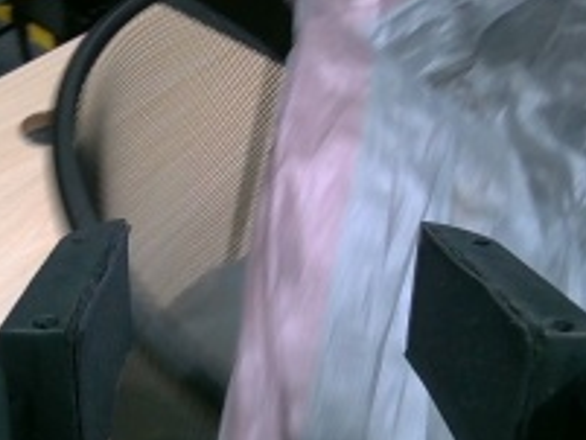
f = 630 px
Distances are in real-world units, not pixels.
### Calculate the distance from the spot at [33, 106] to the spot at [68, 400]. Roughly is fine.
0.55m

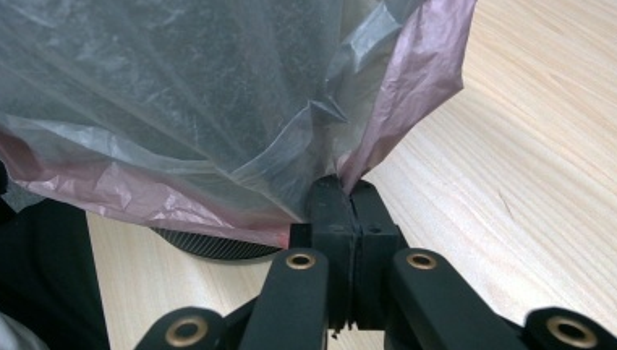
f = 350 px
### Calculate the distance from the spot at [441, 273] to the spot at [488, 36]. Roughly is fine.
0.38m

